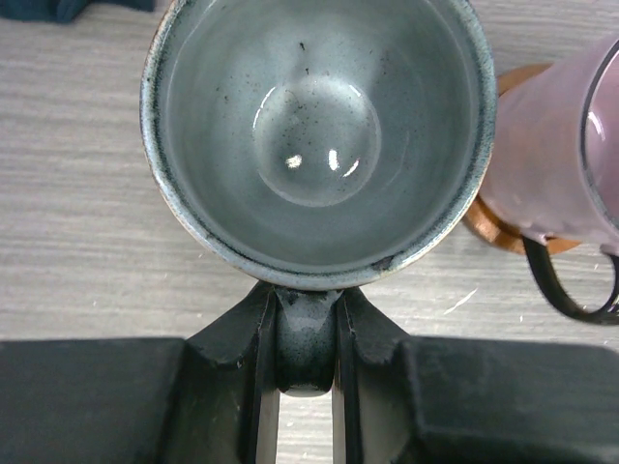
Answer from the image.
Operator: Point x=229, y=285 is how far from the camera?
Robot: 21.6 centimetres, roughly.
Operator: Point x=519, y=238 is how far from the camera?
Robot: 21.7 centimetres, roughly.
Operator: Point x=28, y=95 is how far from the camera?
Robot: 19.8 centimetres, roughly.
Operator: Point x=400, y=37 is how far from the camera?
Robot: 11.0 centimetres, roughly.
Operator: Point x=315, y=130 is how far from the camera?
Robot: 13.4 centimetres, roughly.
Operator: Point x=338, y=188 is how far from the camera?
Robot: 13.5 centimetres, roughly.
